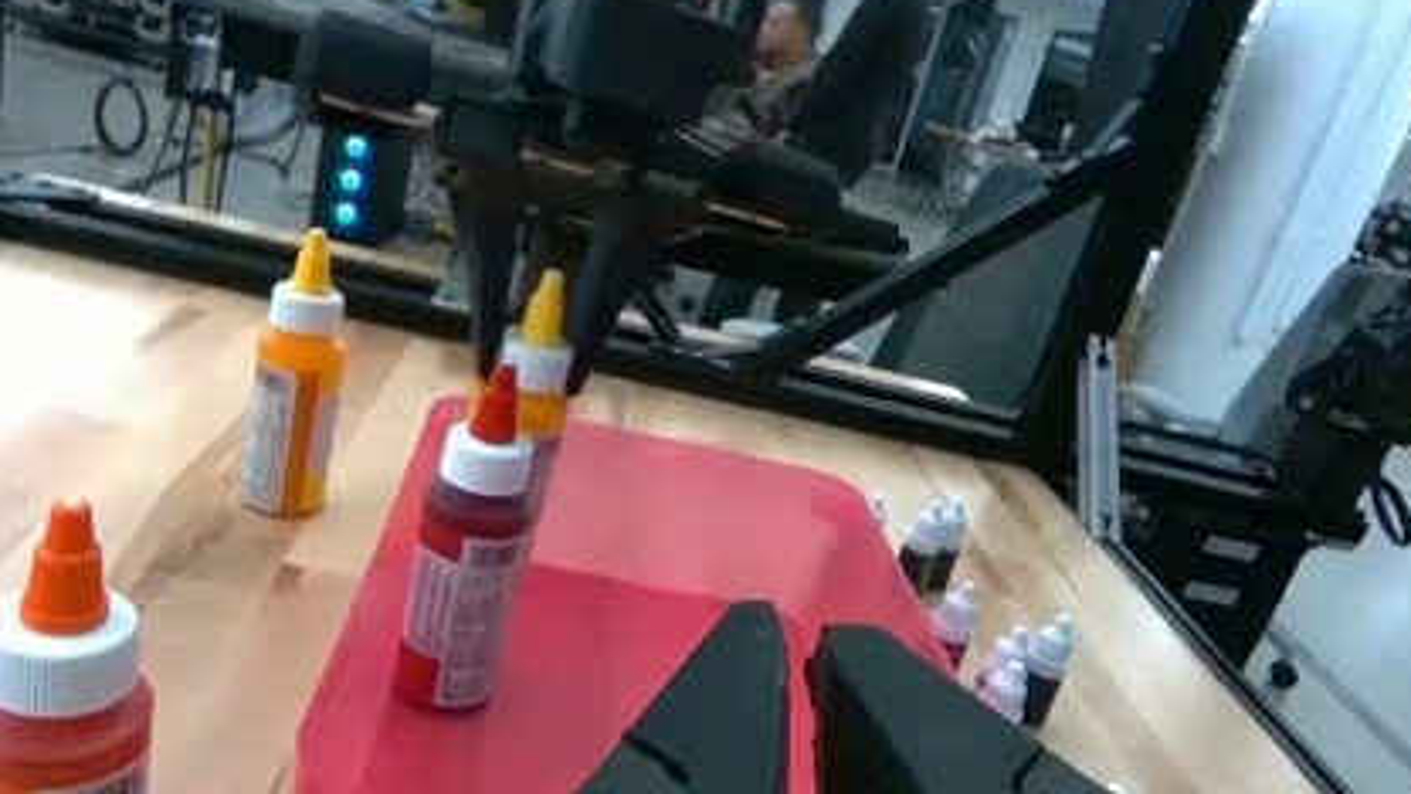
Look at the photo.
Query: Ignore everything else; how wide is the yellow-orange bottle near 300,381?
Result: Somewhere near 4 centimetres.
Query: How far is the orange bottle near 52,741 located from the yellow-orange bottle near 300,381?
Result: Approximately 26 centimetres.
Query: the depth at the yellow-orange bottle near 300,381?
Result: Roughly 47 centimetres.
